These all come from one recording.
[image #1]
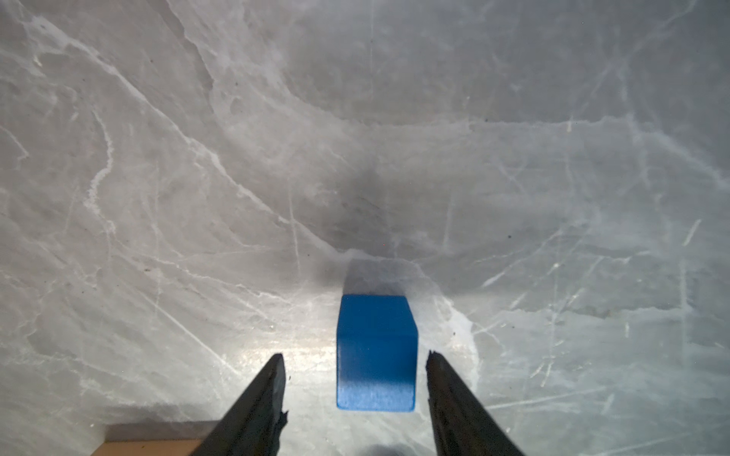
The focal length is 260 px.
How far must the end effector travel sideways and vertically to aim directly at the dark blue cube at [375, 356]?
8 millimetres to the right, 5 millimetres up
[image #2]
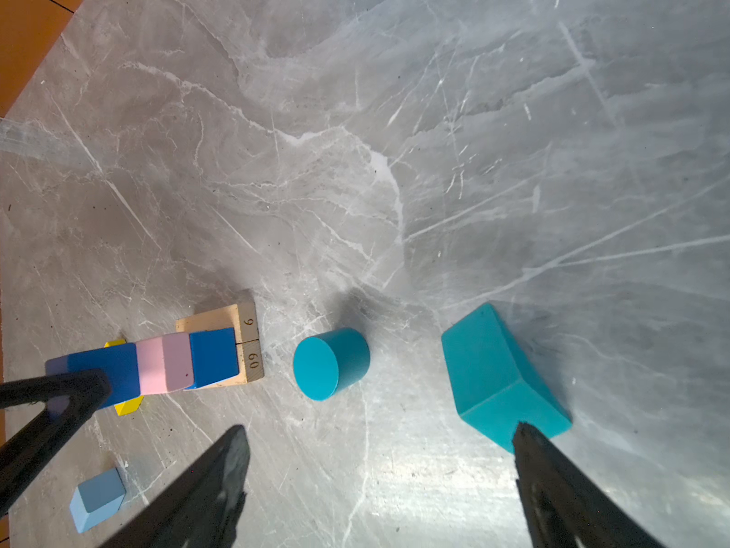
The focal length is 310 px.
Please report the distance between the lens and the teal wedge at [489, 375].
approx. 121 millimetres
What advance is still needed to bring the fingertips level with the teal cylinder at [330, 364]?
approx. 52 millimetres
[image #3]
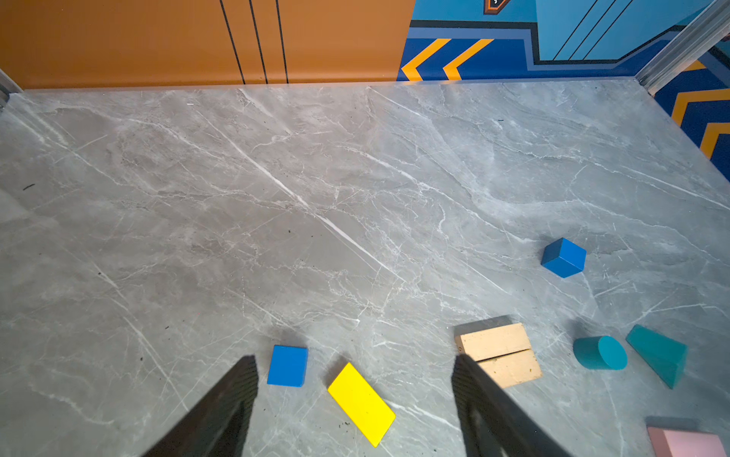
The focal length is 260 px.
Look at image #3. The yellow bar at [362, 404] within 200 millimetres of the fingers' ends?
yep
